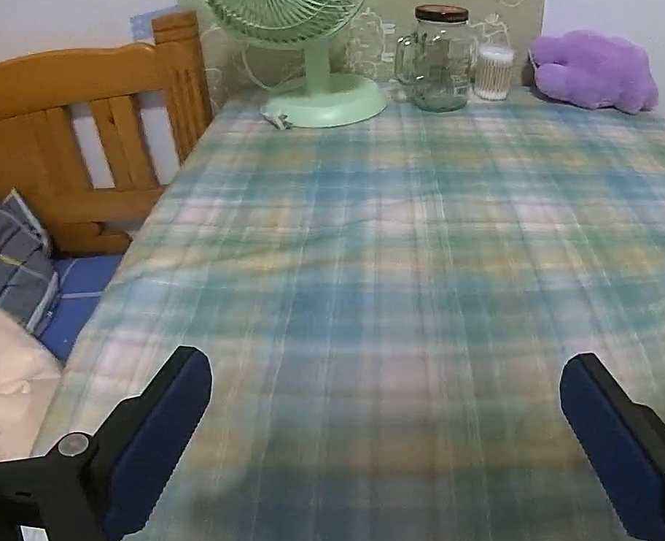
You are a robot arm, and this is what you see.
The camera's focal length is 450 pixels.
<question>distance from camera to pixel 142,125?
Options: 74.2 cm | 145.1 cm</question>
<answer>74.2 cm</answer>
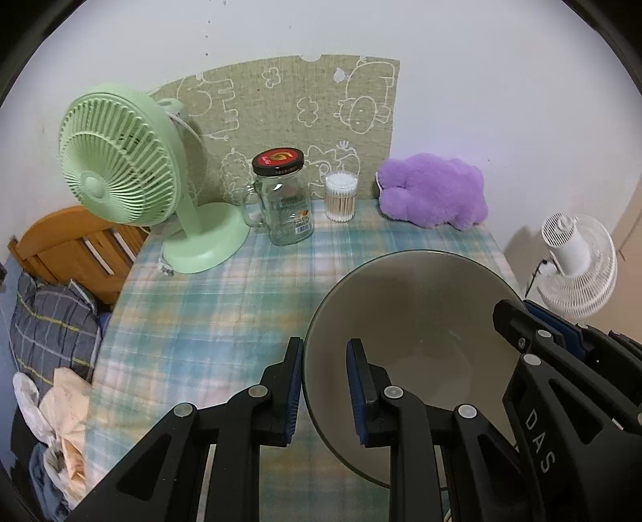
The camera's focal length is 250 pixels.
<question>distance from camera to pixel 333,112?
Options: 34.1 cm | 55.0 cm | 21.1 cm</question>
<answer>34.1 cm</answer>
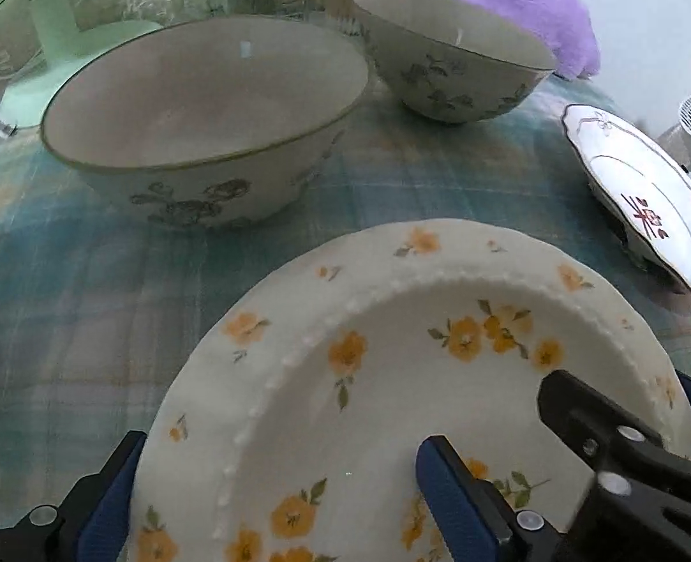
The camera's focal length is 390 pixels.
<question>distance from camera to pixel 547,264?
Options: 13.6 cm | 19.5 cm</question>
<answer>13.6 cm</answer>
